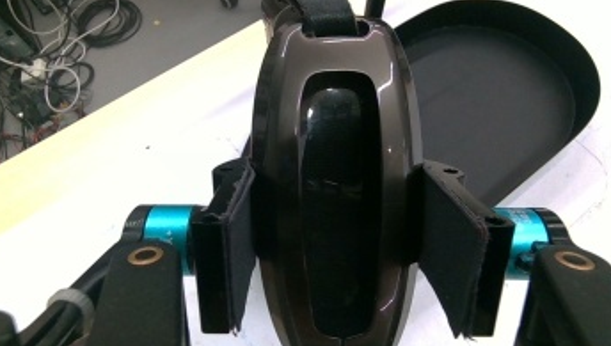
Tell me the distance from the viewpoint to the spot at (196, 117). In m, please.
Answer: The depth of the spot at (196, 117) is 0.334 m.
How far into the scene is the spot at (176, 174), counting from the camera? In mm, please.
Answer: The range from the camera to the spot at (176, 174) is 304 mm.
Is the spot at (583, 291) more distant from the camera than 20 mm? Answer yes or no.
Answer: Yes.
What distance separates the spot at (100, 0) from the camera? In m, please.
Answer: From where the picture was taken, the spot at (100, 0) is about 1.323 m away.
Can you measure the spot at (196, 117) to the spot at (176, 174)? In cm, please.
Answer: The segment joining the spot at (196, 117) and the spot at (176, 174) has a length of 5.8 cm.
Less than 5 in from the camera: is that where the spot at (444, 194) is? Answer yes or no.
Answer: Yes.
